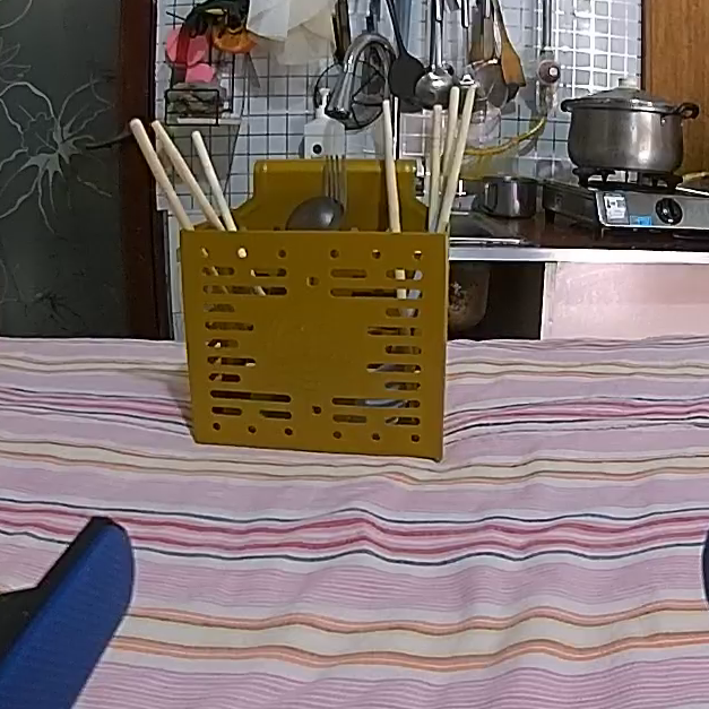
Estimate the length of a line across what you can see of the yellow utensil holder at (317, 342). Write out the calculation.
Real size ≈ 15.0 cm
Edges: (184, 307), (447, 311)
Size in pixels = √((447 − 184)² + (311 − 307)²) = 263 px
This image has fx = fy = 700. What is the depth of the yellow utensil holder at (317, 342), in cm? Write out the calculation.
Distance from the camera = focal length × real size ÷ size in pixels = 700 × 15.0 ÷ 263 = 39.9 cm
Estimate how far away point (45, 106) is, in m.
1.546
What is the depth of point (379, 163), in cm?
44.1
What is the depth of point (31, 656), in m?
0.070
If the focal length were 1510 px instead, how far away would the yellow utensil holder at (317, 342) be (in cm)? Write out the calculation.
Distance from the camera = focal length × real size ÷ size in pixels = 1510 × 15.0 ÷ 263 = 86.1 cm
